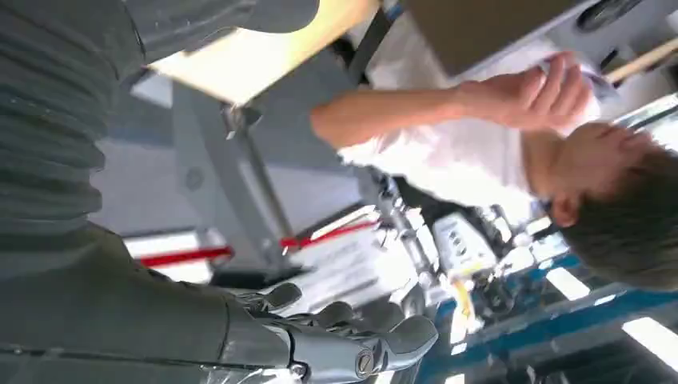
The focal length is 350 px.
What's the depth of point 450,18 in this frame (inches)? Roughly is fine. 8
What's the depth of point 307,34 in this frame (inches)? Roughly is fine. 19
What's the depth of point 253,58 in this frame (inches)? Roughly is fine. 18
